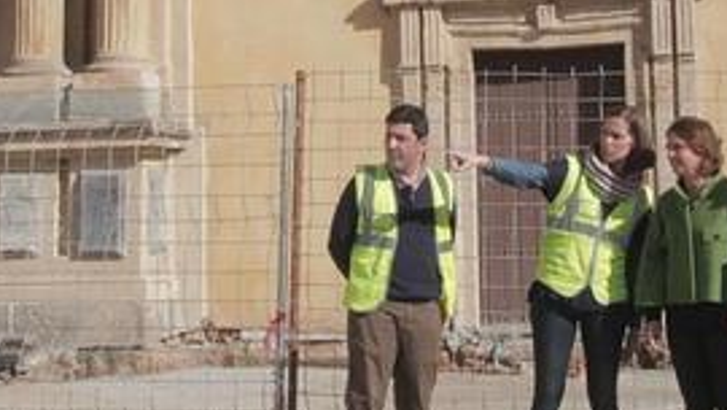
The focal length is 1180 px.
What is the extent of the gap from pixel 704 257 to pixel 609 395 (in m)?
0.65

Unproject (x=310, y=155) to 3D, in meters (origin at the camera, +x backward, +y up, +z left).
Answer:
(-11.44, 0.47, 0.50)

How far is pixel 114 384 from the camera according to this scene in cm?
928

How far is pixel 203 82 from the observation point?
12521 millimetres

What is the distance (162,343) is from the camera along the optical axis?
431 inches

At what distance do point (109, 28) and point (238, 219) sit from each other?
8.02 feet

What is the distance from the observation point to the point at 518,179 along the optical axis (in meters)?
4.59

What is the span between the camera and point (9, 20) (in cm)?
1262

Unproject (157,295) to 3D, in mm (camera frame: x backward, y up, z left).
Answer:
(-10905, -836, 1887)

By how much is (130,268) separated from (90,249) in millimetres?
457

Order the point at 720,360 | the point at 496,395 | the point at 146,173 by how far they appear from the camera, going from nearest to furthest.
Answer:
the point at 720,360 → the point at 496,395 → the point at 146,173

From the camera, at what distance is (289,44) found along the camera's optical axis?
12434 millimetres

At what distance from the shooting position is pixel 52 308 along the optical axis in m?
10.9

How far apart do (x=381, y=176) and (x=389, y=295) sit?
0.47 metres

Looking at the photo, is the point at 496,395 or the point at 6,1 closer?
the point at 496,395

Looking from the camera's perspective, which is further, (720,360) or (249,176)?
(249,176)

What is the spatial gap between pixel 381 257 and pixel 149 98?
7.48 metres

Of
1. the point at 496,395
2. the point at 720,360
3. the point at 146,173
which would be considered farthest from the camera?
the point at 146,173

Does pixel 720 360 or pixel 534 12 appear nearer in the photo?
pixel 720 360

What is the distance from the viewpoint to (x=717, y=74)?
11469 millimetres

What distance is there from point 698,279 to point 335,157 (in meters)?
7.54

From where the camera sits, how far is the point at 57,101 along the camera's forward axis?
38.3 feet

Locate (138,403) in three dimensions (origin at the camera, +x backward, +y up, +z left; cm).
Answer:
(-815, -137, 155)
